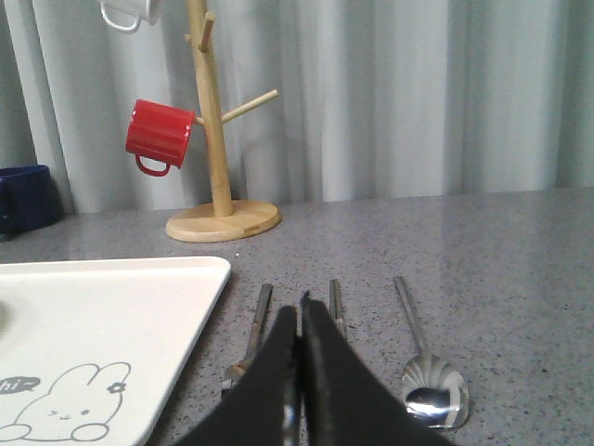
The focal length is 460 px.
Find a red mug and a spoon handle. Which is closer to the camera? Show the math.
Red mug: at (160, 127), depth ≈ 52.5 cm
Spoon handle: at (403, 292), depth ≈ 38.5 cm
Compare the depths: 38.5 < 52.5
Answer: spoon handle
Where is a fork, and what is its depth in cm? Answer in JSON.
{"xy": [258, 327], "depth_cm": 34.4}
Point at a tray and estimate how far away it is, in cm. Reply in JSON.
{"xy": [99, 334], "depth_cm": 35.6}
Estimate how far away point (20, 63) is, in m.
0.661
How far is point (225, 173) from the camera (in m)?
0.589
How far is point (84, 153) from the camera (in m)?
0.694
